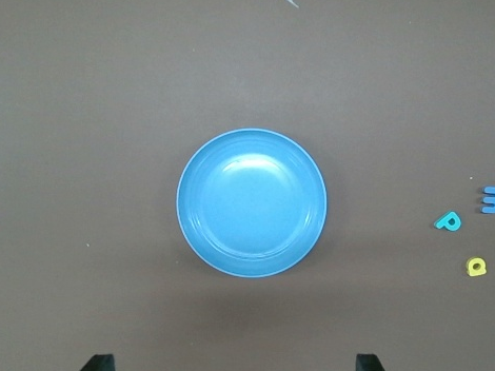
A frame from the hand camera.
Check whether the blue plate located at 251,191 measures more than 300 millimeters from side to side. -> no
